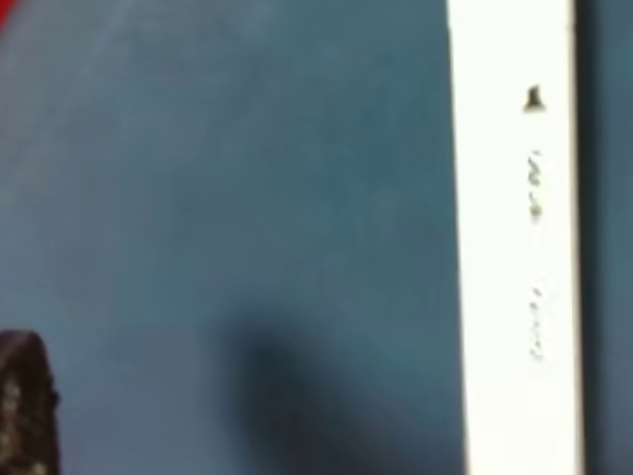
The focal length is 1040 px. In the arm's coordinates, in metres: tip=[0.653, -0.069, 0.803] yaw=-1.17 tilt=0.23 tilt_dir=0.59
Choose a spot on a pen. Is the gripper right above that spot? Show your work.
Pen: at (513, 152)
Spot straight below the gripper: (455, 340)
Error right in the image ≈ 0.007 m
Error up in the image ≈ 0.026 m
Image right, in the arm's axes = (cos(yaw), sin(yaw)) = (cos(-1.17), sin(-1.17)) = (0.390, -0.921)
Image up, in the arm's axes = (-sin(yaw), cos(yaw)) = (0.921, 0.390)
Move = error right * image right + error up * image up = 0.007 * (0.390, -0.921) + 0.026 * (0.921, 0.390) = (0.027, 0.004) m
Target = tip + move = (0.653, -0.069) + (0.027, 0.004) = (0.680, -0.065) m
Distance to move = sqrt(0.027^2 + 0.004^2) = 0.027 m
Lined up (within 0.02 m)? 0.027 >= 0.02, so no
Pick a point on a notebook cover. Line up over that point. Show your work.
Notebook cover: at (246, 167)
Spot straight below the gripper: (455, 340)
Error right in the image ≈ -0.030 m
Error up in the image ≈ 0.020 m
Image right, in the arm's axes = (cos(yaw), sin(yaw)) = (cos(-1.17), sin(-1.17)) = (0.390, -0.921)
Image up, in the arm's axes = (-sin(yaw), cos(yaw)) = (0.921, 0.390)
Move = error right * image right + error up * image up = -0.030 * (0.390, -0.921) + 0.020 * (0.921, 0.390) = (0.007, 0.035) m
Target = tip + move = (0.653, -0.069) + (0.007, 0.035) = (0.660, -0.034) m
Distance to move = sqrt(0.007^2 + 0.035^2) = 0.036 m
Lined up before the move (within 0.02 m)? 0.036 >= 0.02, so no
